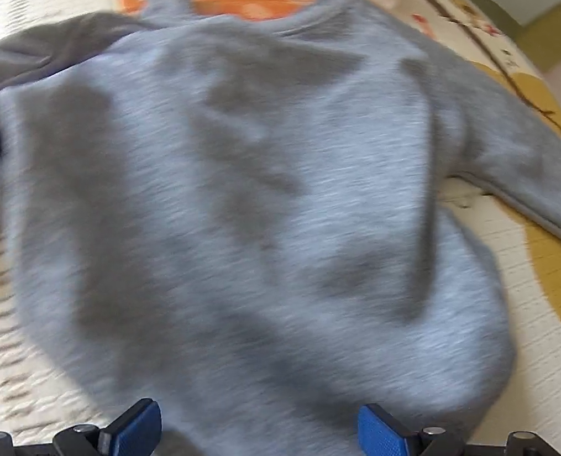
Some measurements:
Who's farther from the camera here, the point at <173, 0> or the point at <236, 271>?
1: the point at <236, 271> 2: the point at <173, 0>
2: the point at <173, 0>
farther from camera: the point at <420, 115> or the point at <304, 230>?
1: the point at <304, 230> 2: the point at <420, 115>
2: the point at <420, 115>
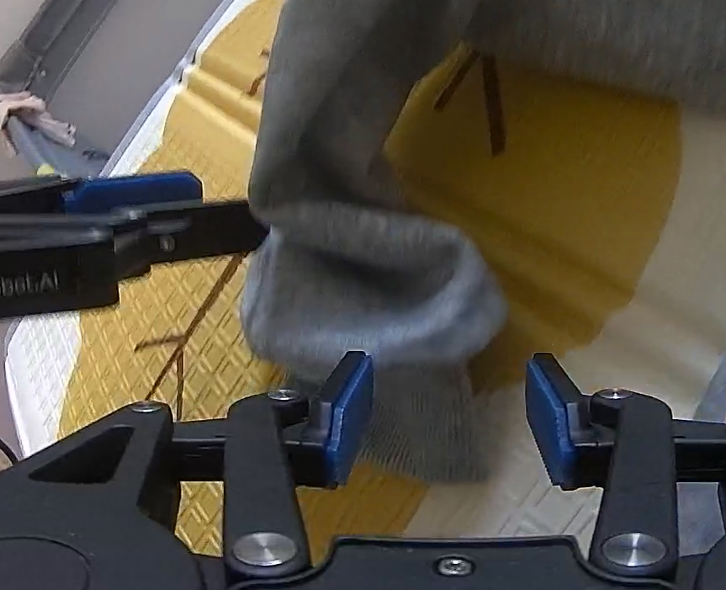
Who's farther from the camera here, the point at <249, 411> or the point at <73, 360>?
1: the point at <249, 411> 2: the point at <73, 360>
2: the point at <73, 360>
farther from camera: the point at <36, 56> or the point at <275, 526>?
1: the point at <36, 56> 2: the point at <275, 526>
1: the point at <36, 56>
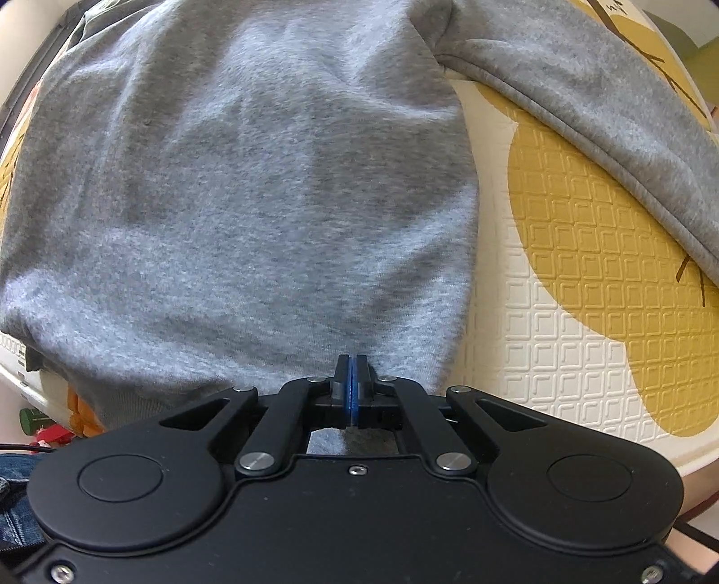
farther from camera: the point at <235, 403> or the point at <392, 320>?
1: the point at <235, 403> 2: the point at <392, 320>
2: the point at <392, 320>
